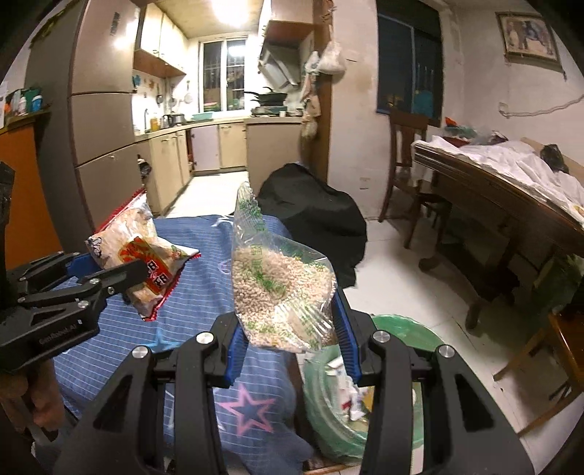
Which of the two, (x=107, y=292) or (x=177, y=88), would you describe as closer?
(x=107, y=292)

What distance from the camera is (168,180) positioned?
1.928m

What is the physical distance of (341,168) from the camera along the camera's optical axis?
1.545 metres

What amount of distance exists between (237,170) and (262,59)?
65.20 inches

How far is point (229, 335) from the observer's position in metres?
0.078

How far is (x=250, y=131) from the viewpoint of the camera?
5.029 feet

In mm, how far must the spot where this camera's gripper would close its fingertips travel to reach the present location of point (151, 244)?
111

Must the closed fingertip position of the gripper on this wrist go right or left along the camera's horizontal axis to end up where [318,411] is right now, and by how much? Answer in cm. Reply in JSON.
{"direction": "right", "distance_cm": 3.1}

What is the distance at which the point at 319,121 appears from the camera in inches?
55.25

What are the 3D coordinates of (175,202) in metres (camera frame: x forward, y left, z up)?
(2.180, 1.311, 0.437)

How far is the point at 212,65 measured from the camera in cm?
260.7

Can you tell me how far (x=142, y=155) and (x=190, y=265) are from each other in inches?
63.40

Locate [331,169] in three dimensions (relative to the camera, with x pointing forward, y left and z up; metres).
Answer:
(1.533, -0.255, 0.520)

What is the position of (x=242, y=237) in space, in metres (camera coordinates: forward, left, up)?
(0.102, 0.024, 0.002)

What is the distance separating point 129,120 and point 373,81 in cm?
166.9

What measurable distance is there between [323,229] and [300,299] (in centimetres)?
120.4

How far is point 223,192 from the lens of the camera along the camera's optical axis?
2.407 metres

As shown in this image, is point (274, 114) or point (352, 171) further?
point (274, 114)

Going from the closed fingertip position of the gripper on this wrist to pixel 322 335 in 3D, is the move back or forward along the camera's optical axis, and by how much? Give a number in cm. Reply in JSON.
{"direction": "back", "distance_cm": 3.7}

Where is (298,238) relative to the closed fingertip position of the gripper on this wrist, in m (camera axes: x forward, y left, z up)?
(1.087, -0.012, 0.057)

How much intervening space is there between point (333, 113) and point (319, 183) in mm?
510

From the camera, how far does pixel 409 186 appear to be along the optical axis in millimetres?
1425

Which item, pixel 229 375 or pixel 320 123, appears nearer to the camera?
pixel 229 375

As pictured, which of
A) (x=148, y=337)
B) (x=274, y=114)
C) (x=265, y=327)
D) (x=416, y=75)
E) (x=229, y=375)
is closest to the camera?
(x=229, y=375)

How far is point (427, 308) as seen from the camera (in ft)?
3.204

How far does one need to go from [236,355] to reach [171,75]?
3881mm

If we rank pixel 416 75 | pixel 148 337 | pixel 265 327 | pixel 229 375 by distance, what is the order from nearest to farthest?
1. pixel 229 375
2. pixel 265 327
3. pixel 148 337
4. pixel 416 75
